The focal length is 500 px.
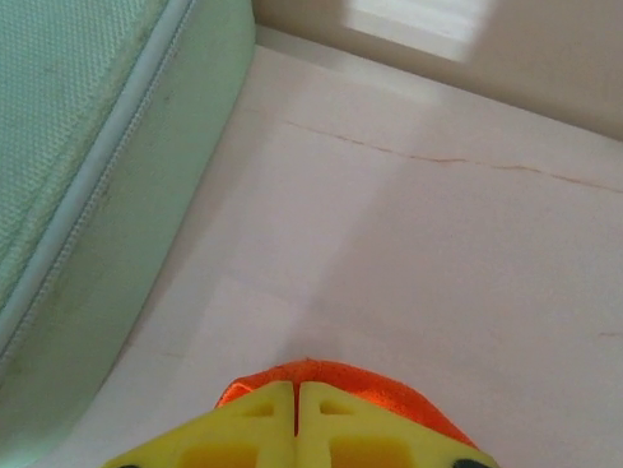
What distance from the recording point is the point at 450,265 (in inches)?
7.76

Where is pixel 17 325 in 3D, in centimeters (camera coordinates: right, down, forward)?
(-6.9, 2.2, 11.5)

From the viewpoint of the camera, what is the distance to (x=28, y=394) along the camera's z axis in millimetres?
131

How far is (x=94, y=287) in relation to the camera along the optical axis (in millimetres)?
143

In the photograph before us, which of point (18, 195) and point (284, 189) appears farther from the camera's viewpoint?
point (284, 189)

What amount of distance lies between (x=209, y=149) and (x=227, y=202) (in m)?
0.023

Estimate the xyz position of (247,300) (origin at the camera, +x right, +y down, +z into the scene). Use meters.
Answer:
(-0.024, 0.025, 0.191)

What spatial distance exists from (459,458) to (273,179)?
15.2cm

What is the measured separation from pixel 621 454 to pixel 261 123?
18.2 cm

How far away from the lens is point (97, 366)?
16.6 centimetres

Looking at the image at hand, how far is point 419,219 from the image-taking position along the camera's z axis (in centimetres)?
20.1

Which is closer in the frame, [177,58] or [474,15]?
[177,58]

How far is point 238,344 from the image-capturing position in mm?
187

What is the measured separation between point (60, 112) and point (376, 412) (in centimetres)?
9.7

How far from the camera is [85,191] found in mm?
124

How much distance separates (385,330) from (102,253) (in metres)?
0.105

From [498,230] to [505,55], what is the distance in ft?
0.240

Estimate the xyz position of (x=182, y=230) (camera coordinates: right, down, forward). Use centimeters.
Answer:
(-5.1, -0.2, 19.7)

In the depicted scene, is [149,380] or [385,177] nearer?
[149,380]

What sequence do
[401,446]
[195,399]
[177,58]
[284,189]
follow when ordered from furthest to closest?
1. [284,189]
2. [195,399]
3. [177,58]
4. [401,446]

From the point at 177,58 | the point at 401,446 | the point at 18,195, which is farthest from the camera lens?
the point at 177,58

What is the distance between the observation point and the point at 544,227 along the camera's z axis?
202 millimetres

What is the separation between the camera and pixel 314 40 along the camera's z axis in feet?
0.750
